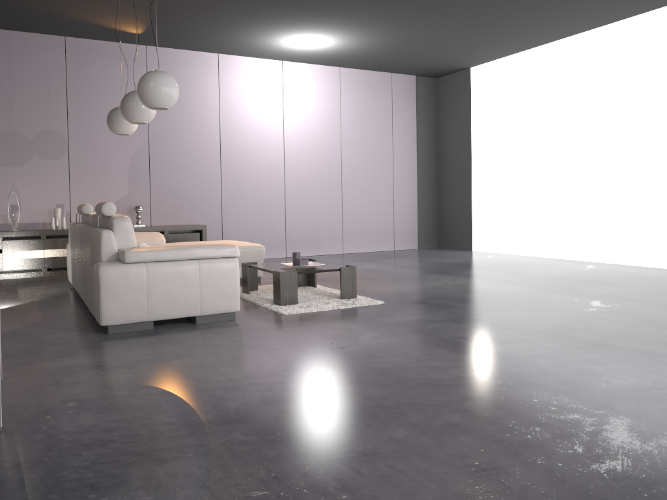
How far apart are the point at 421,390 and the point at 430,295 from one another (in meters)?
2.56

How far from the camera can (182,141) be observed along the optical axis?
807 cm

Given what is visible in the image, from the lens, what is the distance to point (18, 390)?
2581 millimetres

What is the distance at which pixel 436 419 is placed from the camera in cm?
216

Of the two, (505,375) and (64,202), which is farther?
(64,202)

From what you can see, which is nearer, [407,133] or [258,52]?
[258,52]

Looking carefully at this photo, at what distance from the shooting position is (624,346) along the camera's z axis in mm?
3189

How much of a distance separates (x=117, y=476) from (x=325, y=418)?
2.51 feet

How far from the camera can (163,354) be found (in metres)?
3.18

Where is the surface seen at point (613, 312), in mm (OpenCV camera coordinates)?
(2000, 653, 4123)

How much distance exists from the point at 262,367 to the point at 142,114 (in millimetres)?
3021

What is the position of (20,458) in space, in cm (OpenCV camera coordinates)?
(-102, 77, 188)

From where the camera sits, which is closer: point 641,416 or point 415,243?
point 641,416

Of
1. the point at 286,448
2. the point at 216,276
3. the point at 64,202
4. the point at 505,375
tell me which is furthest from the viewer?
the point at 64,202

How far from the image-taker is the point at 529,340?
3.34m

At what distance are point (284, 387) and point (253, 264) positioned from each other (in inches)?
109

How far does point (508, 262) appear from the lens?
7597 mm

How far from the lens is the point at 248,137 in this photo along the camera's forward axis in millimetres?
8522

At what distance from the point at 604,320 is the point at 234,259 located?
2554mm

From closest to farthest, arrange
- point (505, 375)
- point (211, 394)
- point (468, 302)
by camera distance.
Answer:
point (211, 394) < point (505, 375) < point (468, 302)

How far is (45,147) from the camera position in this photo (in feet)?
23.8

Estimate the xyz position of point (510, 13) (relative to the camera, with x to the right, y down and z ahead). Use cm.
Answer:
(207, -243, 675)

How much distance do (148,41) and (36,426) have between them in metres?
6.44
